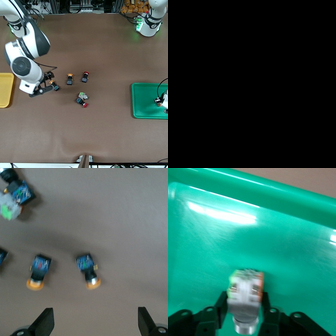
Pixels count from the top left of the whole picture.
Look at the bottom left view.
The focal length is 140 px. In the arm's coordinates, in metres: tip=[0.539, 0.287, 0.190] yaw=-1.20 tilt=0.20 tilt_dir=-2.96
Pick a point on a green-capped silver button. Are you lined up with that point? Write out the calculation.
Green-capped silver button: at (6, 207)
Where the gripper would land: (103, 257)
Offset right in the picture: about -0.185 m
Offset up in the picture: about 0.117 m
Picture right, in the arm's axes = (cos(yaw), sin(yaw)) = (cos(-1.20), sin(-1.20)) = (0.362, -0.932)
Picture up, in the arm's axes = (-sin(yaw), cos(yaw)) = (0.932, 0.362)
Move = offset right * picture right + offset up * picture up = -0.185 * (0.362, -0.932) + 0.117 * (0.932, 0.362) = (0.042, 0.215) m
Goal = tip + move = (0.539, 0.287) + (0.042, 0.215) = (0.581, 0.502) m
Length of the move = sqrt(0.042^2 + 0.215^2) = 0.219 m
Lined up (within 0.02 m)? 0.219 >= 0.02, so no
